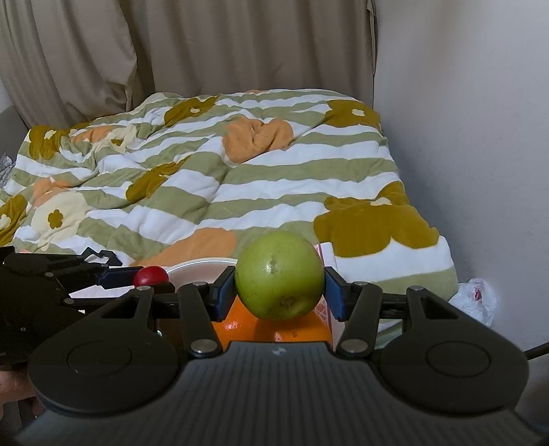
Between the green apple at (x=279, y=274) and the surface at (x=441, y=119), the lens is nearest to the green apple at (x=279, y=274).
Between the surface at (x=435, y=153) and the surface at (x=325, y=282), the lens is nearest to the surface at (x=325, y=282).
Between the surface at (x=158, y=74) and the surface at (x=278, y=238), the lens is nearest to the surface at (x=278, y=238).
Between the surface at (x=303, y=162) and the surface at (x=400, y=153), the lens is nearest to the surface at (x=303, y=162).
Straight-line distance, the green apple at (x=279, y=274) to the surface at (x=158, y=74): 134.0 cm.
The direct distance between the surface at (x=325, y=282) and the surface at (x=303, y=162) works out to 59.7 cm.
